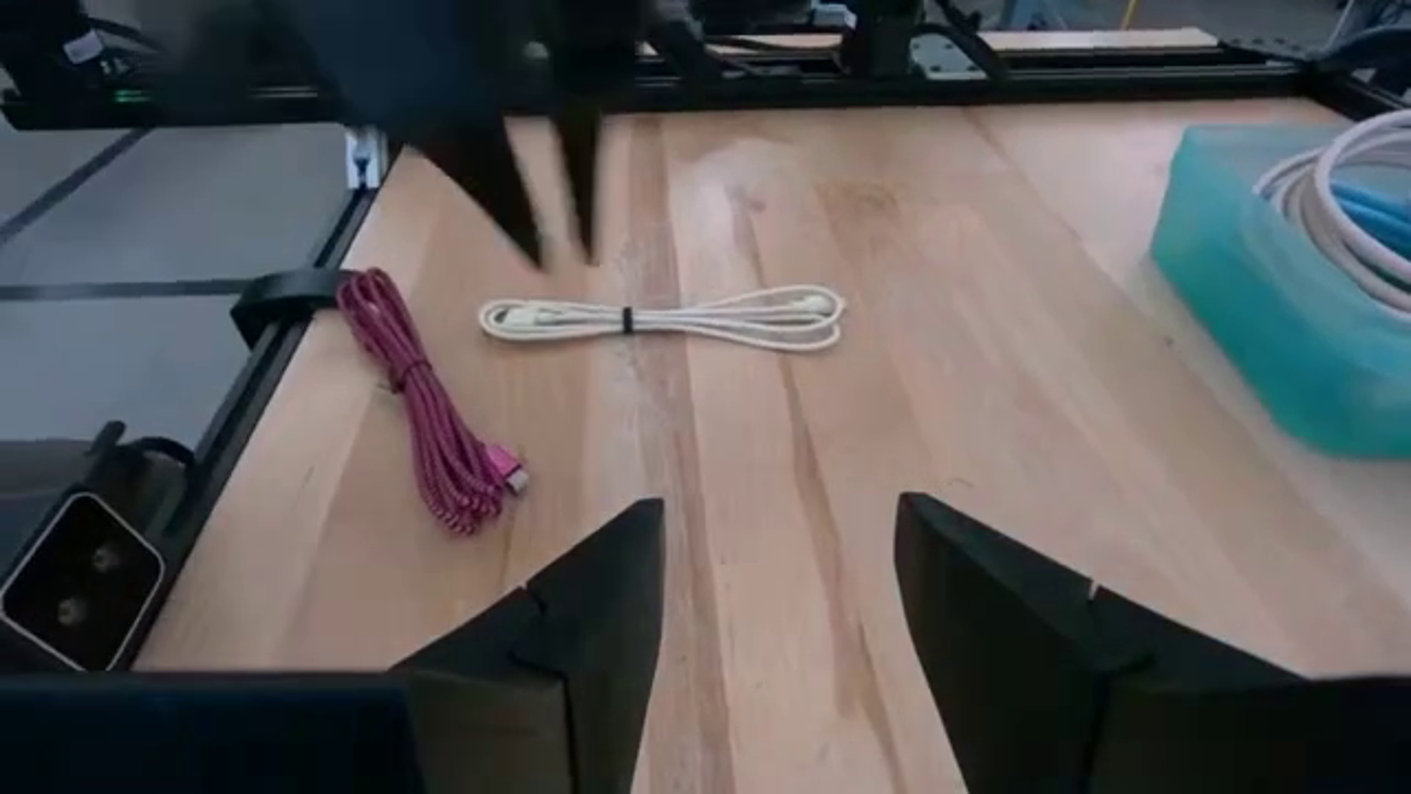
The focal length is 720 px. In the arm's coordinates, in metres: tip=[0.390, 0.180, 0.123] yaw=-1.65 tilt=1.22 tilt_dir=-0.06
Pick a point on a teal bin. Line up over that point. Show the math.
Teal bin: pixel (1310, 338)
Going straight down, the gripper lands: below the picture
Gap right in the picture ≈ 0.233 m
Gap up in the picture ≈ 0.169 m
Picture right, in the arm's axes = (cos(yaw), sin(yaw)) = (cos(-1.65), sin(-1.65)) = (-0.079, -0.997)
Picture up, in the arm's axes = (-sin(yaw), cos(yaw)) = (0.997, -0.079)
Move = gap right × picture right + gap up × picture up = 0.233 × (-0.079, -0.997) + 0.169 × (0.997, -0.079) = (0.150, -0.246) m
Target = tip + move = (0.390, 0.180) + (0.150, -0.246) = (0.540, -0.066) m
Length of the move = √(0.150² + (-0.246)²) = 0.288 m
Already lined up (within 0.02 m)? 0.288 ≥ 0.02, so no
